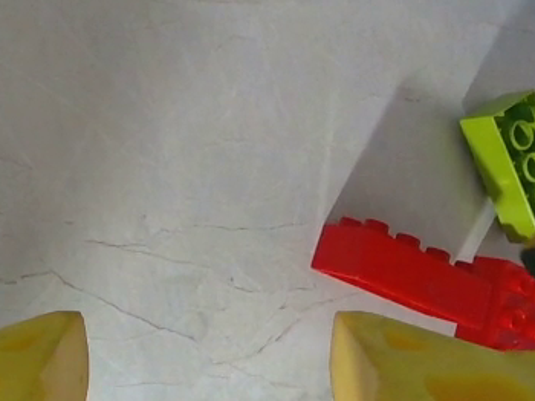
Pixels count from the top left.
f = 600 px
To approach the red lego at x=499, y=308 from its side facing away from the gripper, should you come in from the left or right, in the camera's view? right
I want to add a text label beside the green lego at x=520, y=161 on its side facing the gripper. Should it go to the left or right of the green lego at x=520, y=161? left
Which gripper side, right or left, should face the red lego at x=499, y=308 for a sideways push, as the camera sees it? right
